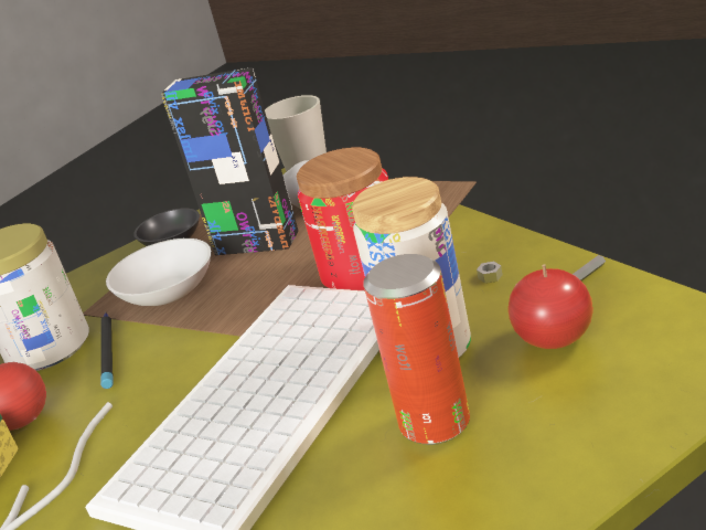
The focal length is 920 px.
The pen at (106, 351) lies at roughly 857 mm from the camera.
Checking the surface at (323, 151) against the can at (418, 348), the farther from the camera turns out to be the surface at (323, 151).
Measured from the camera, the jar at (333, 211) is 820 mm away.
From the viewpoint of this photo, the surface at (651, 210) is 2482 mm away.
